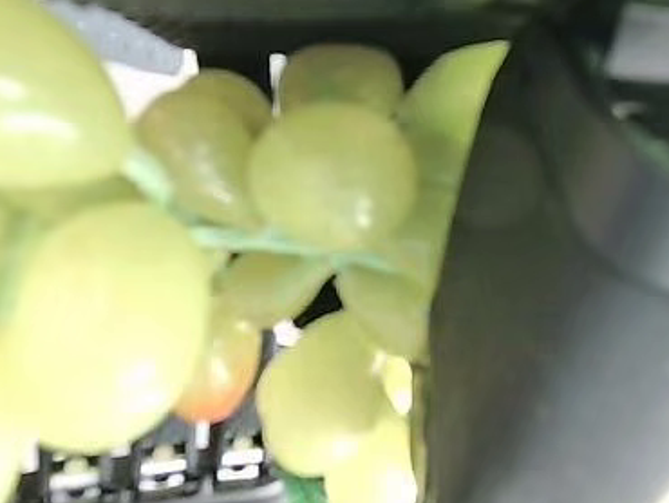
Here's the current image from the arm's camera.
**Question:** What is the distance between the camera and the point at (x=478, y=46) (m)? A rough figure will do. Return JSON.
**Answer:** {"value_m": 0.08}

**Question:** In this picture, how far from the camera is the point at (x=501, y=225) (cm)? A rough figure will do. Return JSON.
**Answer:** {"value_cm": 7}

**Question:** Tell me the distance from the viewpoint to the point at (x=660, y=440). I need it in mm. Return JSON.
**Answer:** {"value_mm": 70}

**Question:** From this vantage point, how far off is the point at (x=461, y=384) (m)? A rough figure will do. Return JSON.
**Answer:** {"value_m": 0.08}

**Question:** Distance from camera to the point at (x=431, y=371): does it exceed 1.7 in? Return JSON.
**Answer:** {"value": true}

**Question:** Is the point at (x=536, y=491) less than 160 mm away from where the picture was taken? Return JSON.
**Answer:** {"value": true}

